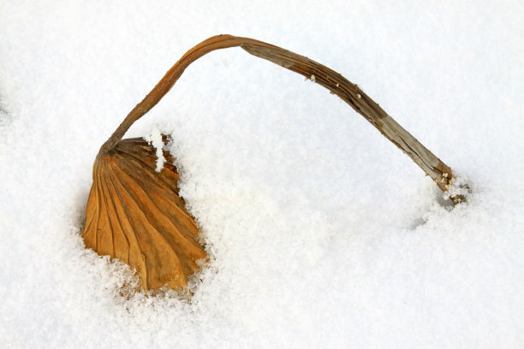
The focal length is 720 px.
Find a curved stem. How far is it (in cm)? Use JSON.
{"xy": [305, 71], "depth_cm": 31.4}
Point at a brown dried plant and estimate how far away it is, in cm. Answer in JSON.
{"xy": [154, 199], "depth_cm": 34.1}
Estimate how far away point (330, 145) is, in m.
0.374
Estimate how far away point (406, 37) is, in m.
0.393
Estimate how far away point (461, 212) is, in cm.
36.8
